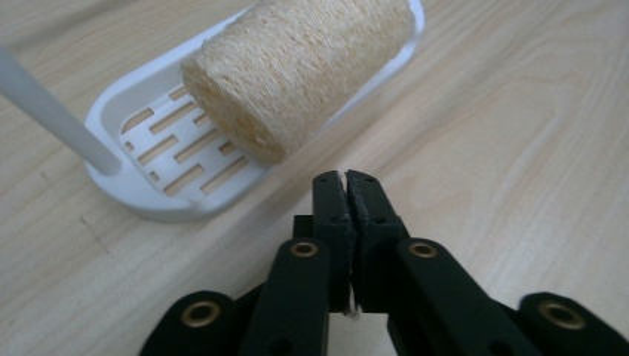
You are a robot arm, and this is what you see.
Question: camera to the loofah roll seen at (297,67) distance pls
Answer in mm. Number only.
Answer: 102

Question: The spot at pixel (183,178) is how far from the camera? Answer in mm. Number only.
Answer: 129

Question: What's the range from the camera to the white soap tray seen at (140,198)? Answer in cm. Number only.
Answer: 11.0

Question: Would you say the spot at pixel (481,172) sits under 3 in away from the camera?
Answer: no

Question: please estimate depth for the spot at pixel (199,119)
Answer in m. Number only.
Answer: 0.140

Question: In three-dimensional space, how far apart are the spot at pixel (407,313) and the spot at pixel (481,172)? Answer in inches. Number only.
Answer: 3.9

